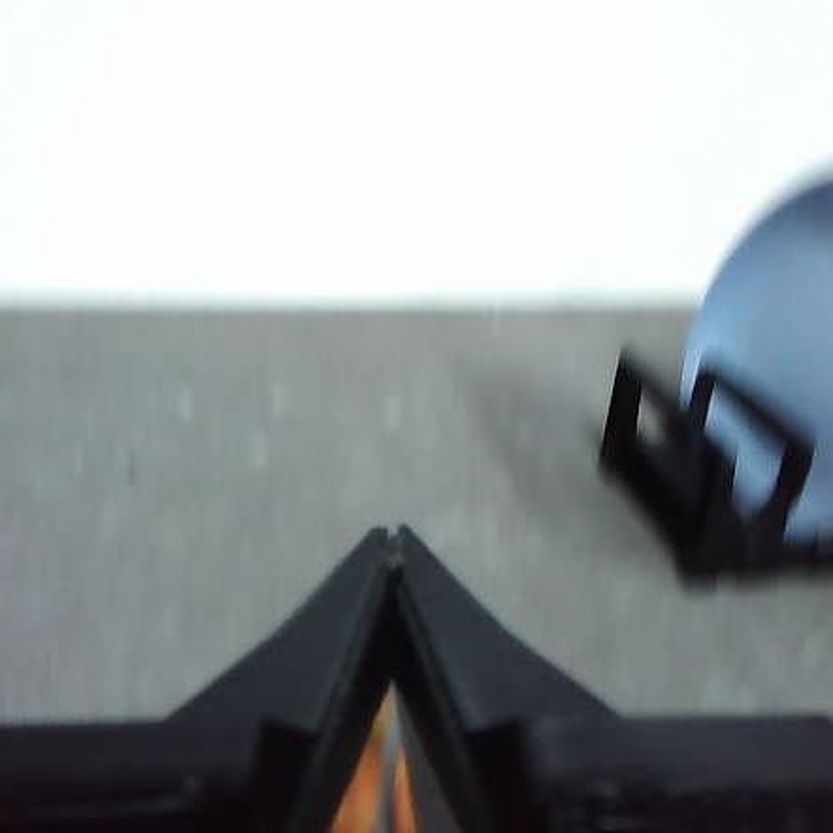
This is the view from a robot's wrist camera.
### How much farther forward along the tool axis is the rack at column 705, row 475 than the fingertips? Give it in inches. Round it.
11 in.

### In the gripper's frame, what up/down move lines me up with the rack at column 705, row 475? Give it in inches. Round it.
Down by 5 in.

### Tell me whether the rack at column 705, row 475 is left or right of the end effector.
Right!

